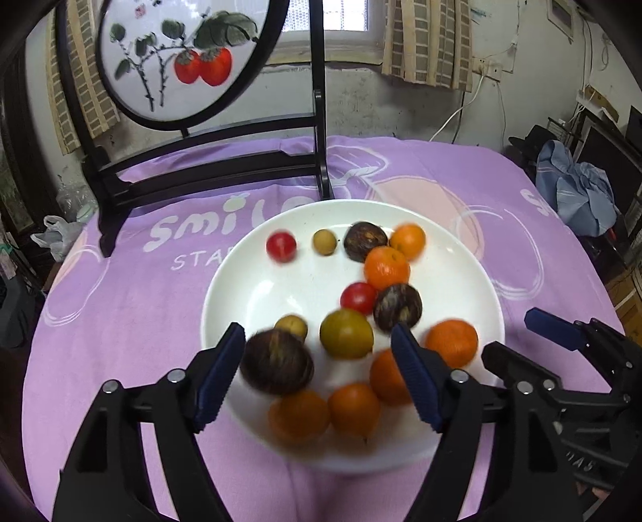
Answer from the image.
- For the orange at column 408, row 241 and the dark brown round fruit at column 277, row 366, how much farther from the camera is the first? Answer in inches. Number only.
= 4.0
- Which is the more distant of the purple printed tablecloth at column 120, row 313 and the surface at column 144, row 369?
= purple printed tablecloth at column 120, row 313
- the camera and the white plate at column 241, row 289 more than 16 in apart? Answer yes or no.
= No.
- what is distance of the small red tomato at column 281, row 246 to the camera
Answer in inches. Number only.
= 9.0
